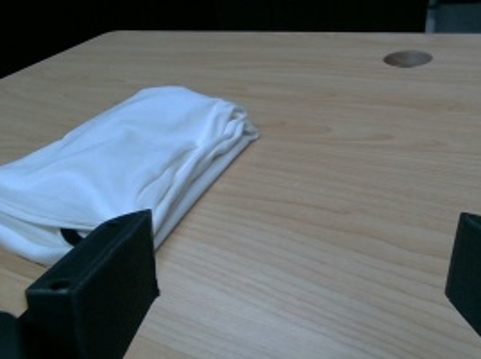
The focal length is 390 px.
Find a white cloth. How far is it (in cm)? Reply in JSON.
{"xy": [143, 158], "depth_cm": 27.9}
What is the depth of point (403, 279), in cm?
19.4
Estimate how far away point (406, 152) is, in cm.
27.8
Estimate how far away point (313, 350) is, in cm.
17.1
